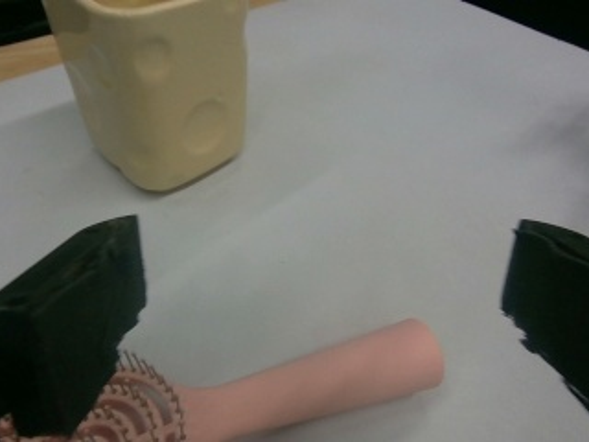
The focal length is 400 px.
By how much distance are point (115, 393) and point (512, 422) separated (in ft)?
0.557

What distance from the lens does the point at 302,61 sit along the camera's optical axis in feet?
1.218

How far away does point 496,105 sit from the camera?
35.6cm

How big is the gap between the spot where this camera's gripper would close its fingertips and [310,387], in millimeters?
71

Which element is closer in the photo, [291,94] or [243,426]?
[243,426]

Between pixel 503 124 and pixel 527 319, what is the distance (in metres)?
0.303

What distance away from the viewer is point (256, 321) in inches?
7.79

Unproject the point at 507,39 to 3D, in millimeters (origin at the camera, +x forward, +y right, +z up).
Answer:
(449, 238, 203)

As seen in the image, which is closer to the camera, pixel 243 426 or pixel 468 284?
pixel 243 426

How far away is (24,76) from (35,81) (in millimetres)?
14

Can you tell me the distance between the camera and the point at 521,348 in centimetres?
20.4

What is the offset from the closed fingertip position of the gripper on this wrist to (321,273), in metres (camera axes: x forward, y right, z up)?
(0.107, 0.007, -0.021)

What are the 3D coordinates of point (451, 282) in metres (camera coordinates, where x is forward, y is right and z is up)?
(0.226, 0.089, -0.035)

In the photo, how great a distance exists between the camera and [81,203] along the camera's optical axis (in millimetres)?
234

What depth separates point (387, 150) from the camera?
0.299 metres

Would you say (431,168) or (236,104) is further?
(431,168)

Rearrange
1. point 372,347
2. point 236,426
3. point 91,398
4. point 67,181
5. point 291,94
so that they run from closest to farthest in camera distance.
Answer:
point 91,398
point 236,426
point 372,347
point 67,181
point 291,94

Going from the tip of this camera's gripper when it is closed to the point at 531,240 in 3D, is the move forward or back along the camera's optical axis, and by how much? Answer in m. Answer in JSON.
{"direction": "back", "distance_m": 0.034}

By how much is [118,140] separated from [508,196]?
25.4 centimetres

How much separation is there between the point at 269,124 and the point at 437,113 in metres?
0.144

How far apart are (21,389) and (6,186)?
22.4 centimetres

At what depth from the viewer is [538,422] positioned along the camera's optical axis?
7.13 inches

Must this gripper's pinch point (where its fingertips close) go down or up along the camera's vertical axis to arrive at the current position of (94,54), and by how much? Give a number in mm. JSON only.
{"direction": "up", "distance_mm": 84}

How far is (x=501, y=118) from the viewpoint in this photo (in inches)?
13.47

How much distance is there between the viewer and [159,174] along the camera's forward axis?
0.744 ft

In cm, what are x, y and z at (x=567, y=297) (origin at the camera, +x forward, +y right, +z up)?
(7.2, 4.9, -1.4)

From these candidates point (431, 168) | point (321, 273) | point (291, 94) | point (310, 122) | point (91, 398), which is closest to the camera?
point (91, 398)
